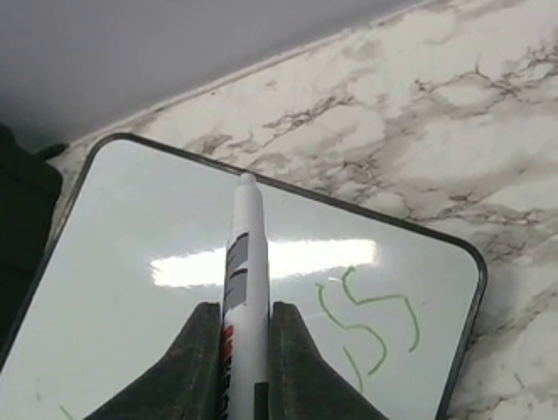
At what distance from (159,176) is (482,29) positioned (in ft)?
0.959

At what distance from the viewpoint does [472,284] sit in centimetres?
43.6

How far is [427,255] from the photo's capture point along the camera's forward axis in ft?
1.462

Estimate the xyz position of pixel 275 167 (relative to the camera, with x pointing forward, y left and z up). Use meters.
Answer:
(0.632, 0.003, 0.040)

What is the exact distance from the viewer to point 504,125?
504 millimetres

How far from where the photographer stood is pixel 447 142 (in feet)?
1.734

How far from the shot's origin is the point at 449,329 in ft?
1.415

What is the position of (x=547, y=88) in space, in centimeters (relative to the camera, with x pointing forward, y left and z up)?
(49.4, -20.0, 9.0)

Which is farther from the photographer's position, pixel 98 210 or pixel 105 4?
pixel 105 4

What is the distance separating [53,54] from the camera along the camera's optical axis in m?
0.721

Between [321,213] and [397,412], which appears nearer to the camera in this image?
[397,412]

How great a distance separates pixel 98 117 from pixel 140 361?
0.451 metres

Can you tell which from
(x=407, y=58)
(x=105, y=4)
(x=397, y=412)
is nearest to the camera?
(x=397, y=412)

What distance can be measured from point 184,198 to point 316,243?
102 millimetres

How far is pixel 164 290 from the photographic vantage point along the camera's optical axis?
46.7cm

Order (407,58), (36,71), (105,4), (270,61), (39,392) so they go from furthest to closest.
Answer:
(36,71), (270,61), (105,4), (407,58), (39,392)

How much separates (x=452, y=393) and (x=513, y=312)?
0.068 metres

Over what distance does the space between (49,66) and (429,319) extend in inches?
20.54

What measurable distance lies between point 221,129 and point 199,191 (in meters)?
0.233

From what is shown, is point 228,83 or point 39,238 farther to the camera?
point 39,238

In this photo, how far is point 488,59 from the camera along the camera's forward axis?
1.759 feet

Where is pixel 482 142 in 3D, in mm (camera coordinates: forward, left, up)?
(509, -156, 52)

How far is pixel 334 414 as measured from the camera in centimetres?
8.6
